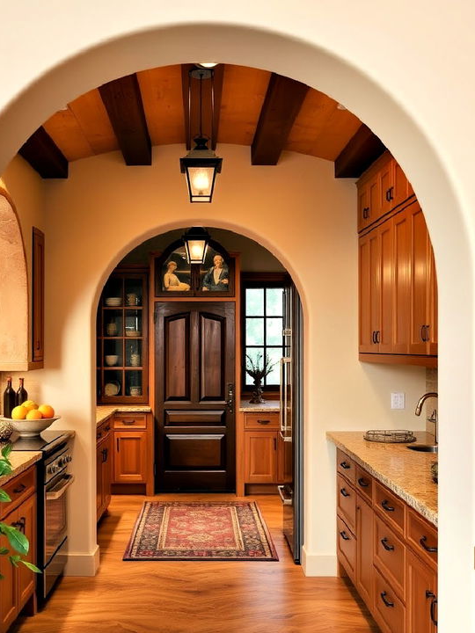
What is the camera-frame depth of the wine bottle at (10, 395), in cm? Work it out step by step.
Edge pixels: (9, 377), (9, 418)
Actual span across the view ≈ 26.0 cm
Span in pixels = 418 - 377 = 41 px
Focal length ≈ 680 px
Depth = focal length · actual span / span in pixels = 680 · 26.0 / 41 = 431.2 cm
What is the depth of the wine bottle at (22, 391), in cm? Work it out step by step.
Edge pixels: (21, 377), (21, 404)
Actual span across the view ≈ 17.2 cm
Span in pixels = 404 - 377 = 27 px
Depth = focal length · actual span / span in pixels = 680 · 17.2 / 27 = 433.2 cm
